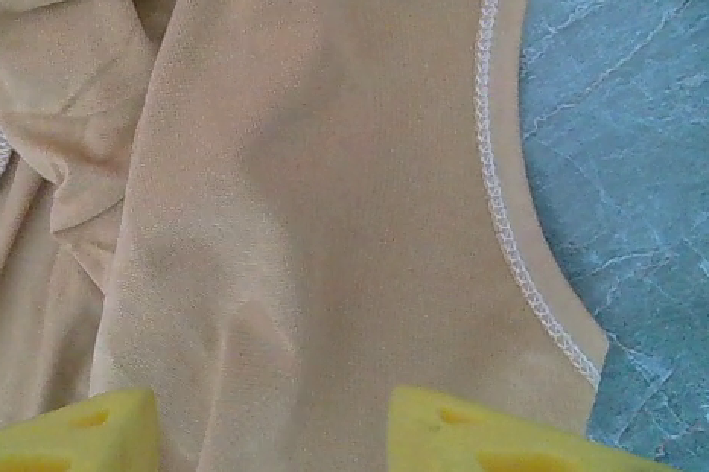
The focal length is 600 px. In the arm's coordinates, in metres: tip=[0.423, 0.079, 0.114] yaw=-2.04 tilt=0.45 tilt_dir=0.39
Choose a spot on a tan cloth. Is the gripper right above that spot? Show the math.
Tan cloth: at (235, 218)
Going straight down, the gripper lands at: (378, 258)
Error right in the picture ≈ -0.039 m
Error up in the picture ≈ 0.014 m
Picture right, in the arm's axes = (cos(yaw), sin(yaw)) = (cos(-2.04), sin(-2.04)) = (-0.452, -0.892)
Picture up, in the arm's axes = (-sin(yaw), cos(yaw)) = (0.892, -0.452)
Move = error right * picture right + error up * picture up = -0.039 * (-0.452, -0.892) + 0.014 * (0.892, -0.452) = (0.030, 0.028) m
New position = tip + move = (0.423, 0.079) + (0.030, 0.028) = (0.453, 0.107) m
Length of the move = sqrt(0.030^2 + 0.028^2) = 0.041 m
Lined up (within 0.02 m)? 0.041 >= 0.02, so no
